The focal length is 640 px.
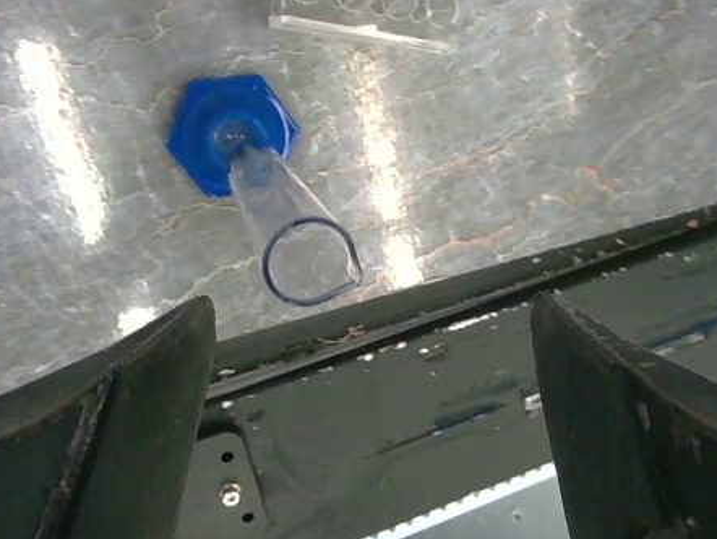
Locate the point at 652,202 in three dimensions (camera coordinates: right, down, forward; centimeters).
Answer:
(17.0, -3.9, 35.9)

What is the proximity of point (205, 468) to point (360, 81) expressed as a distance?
0.671 ft

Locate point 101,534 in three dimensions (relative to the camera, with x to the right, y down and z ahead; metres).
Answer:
(-0.037, 0.038, 0.094)

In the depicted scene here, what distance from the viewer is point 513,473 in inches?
15.48

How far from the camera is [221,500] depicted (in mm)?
335

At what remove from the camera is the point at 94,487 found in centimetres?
9.1

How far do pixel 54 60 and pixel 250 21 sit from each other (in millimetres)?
80

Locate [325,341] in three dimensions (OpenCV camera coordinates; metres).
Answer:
(-0.017, 0.037, 0.334)

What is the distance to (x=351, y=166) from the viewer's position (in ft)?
0.99

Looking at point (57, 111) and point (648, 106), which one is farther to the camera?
point (648, 106)

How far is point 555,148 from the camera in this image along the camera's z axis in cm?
32.9

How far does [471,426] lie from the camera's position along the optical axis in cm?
37.1

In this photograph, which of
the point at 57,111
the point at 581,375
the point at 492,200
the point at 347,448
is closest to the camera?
the point at 581,375

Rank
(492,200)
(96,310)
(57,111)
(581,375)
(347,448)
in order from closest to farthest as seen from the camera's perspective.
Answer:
(581,375)
(57,111)
(96,310)
(492,200)
(347,448)

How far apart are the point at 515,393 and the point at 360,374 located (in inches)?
3.84

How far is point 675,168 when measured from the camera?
1.164 feet

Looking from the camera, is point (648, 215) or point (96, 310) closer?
point (96, 310)

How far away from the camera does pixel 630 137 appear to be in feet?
1.11

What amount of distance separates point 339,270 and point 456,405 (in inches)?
9.71

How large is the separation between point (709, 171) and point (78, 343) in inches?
13.87

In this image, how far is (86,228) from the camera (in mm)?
279

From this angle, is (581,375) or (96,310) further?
(96,310)

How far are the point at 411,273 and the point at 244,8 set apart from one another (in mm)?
151
